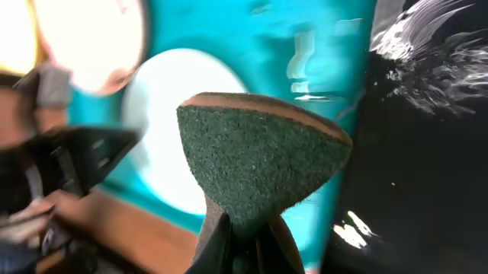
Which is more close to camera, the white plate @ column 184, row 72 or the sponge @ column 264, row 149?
the sponge
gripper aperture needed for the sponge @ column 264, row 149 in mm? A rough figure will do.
41 millimeters
